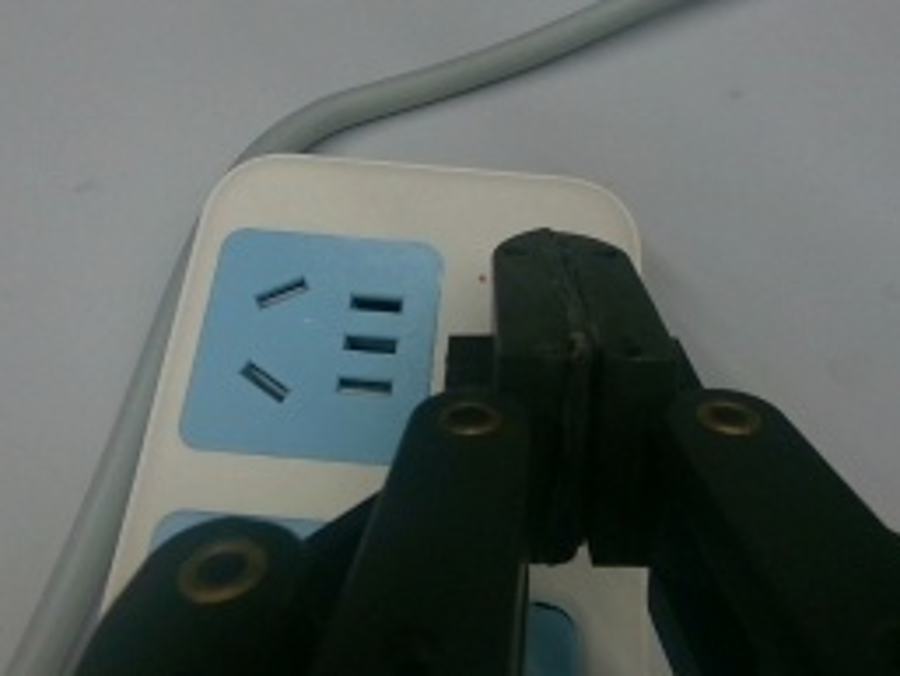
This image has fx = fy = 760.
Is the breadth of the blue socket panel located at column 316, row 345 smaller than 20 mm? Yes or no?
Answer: No.
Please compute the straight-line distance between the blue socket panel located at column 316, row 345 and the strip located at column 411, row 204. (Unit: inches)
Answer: Around 1 in.
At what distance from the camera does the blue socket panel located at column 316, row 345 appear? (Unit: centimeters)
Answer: Estimated at 11 cm.
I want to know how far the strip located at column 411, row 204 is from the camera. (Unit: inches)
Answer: Somewhere near 5 in.
